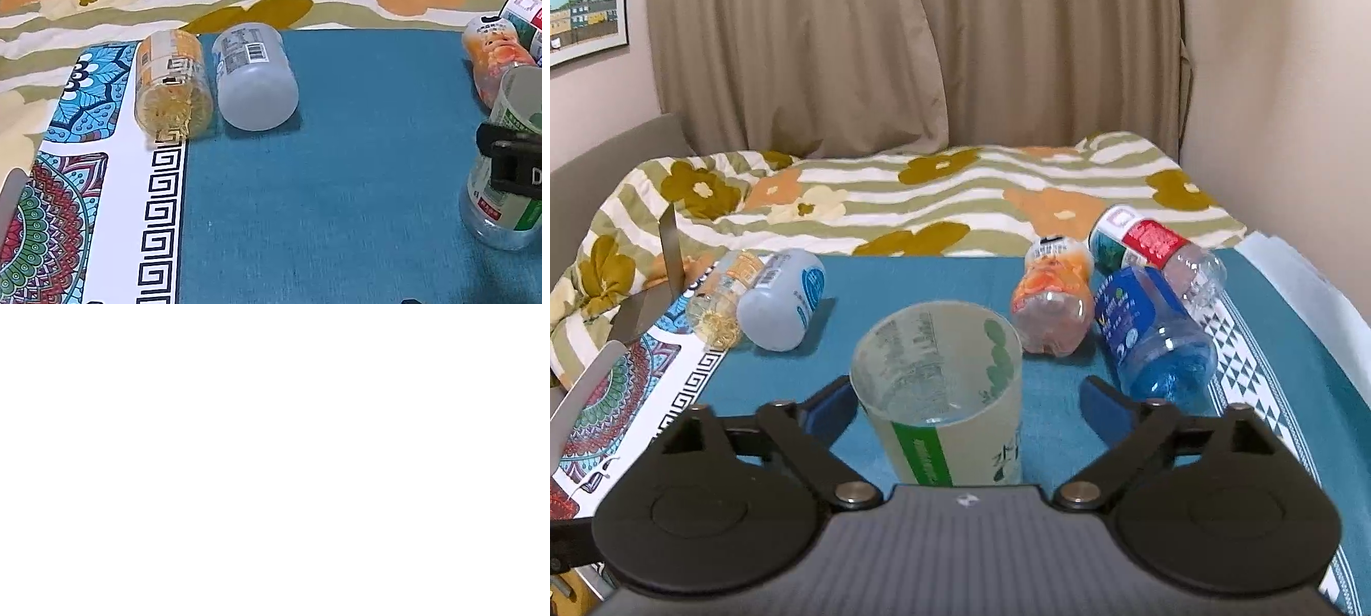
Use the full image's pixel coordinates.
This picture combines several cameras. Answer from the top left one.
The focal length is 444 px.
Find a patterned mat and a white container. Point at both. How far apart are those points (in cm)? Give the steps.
Patterned mat: at (54, 221), depth ~ 30.0 cm
White container: at (256, 79), depth ~ 29.8 cm
Gap across the image ~ 17.7 cm
Depth gap = 30.0 - 29.8 = 0.2 cm
Straight-line distance = sqrt(gap across the image**2 + depth gap**2) = sqrt(17.7**2 + 0.2**2) = 17.7 cm
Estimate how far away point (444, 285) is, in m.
0.252
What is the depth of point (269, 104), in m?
0.315
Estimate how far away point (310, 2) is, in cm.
71.4
